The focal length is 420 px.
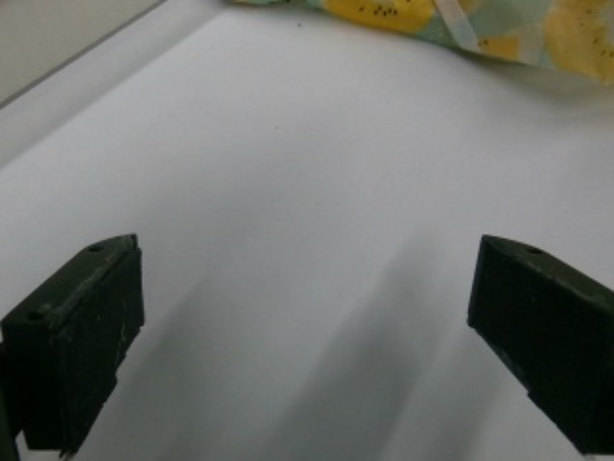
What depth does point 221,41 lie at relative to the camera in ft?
0.525

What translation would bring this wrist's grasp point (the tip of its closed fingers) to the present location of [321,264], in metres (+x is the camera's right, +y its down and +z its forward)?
(0.005, 0.003, 0.014)

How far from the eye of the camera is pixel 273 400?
10.9 cm

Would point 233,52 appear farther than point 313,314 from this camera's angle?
Yes

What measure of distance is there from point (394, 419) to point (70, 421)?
0.081 meters

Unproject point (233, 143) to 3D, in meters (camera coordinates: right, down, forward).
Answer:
(-0.025, -0.030, 0.141)

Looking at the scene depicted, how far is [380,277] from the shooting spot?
0.129 meters

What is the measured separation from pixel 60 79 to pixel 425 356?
0.152 meters

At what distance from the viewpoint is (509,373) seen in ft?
0.403

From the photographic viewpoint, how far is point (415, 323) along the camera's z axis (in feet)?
0.409

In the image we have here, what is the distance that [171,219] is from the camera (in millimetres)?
126

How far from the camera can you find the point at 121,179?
0.423 feet

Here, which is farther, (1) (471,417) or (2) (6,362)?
(1) (471,417)

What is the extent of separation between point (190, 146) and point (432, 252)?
0.283 feet

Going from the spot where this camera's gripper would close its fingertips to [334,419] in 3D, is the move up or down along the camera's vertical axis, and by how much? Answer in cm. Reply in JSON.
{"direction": "down", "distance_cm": 4.2}

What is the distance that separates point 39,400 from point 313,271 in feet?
0.264

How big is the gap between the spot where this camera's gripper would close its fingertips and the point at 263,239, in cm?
2.0

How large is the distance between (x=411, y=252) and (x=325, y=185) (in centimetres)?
3.5

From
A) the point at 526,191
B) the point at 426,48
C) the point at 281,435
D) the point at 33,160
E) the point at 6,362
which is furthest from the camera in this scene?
the point at 426,48

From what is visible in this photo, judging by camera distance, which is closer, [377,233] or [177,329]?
[177,329]

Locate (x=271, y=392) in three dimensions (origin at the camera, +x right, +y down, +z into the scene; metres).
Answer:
(-0.010, 0.043, 0.110)

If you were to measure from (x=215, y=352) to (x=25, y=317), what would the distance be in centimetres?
6.0

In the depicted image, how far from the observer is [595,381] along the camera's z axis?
0.069 m

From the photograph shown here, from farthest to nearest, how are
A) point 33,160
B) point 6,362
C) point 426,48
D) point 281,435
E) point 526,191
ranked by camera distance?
point 426,48 > point 526,191 > point 33,160 > point 281,435 > point 6,362

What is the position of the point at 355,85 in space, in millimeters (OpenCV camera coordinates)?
(18, -55, 160)

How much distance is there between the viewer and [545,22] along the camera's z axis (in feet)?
0.486

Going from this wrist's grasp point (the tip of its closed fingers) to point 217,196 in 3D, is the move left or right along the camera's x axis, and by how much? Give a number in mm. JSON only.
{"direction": "left", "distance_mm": 28}
